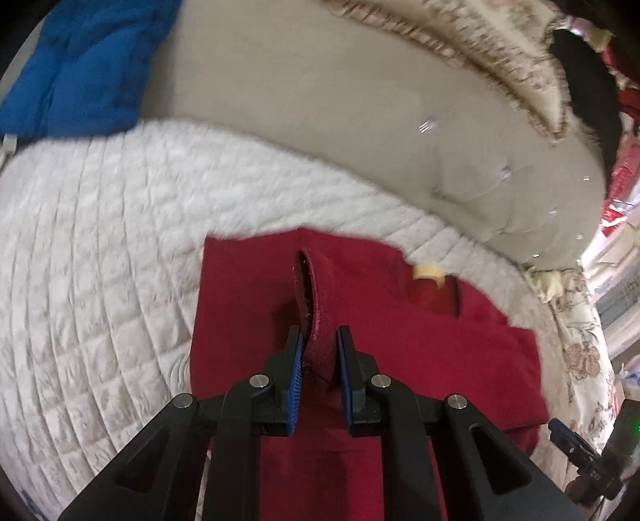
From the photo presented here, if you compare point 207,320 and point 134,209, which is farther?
point 134,209

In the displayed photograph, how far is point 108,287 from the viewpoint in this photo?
0.480 ft

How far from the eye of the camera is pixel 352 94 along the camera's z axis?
0.29 m

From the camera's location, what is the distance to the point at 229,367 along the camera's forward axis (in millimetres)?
137

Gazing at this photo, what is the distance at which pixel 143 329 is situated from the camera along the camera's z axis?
14.4 centimetres

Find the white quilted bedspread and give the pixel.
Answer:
[98,261]

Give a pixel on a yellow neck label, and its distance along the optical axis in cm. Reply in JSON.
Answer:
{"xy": [428, 271], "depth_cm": 26.3}

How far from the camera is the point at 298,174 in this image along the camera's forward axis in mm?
314

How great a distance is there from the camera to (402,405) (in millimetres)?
67

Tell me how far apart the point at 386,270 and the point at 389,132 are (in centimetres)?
21.2

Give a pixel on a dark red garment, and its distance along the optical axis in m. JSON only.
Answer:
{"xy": [421, 353], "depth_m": 0.192}

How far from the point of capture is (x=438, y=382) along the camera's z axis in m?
0.18

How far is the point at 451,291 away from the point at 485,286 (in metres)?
0.12

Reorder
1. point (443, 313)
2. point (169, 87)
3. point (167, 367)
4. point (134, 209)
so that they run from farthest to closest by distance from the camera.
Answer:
point (169, 87)
point (443, 313)
point (134, 209)
point (167, 367)

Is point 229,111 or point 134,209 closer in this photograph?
point 134,209

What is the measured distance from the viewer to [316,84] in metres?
0.29

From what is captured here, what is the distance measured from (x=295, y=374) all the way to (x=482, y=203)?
41.3 centimetres

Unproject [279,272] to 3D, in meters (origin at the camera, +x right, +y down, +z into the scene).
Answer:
(-0.031, 0.009, 0.190)

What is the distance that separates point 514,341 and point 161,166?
0.47 meters

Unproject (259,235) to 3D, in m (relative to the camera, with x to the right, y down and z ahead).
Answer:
(-0.051, -0.021, 0.204)
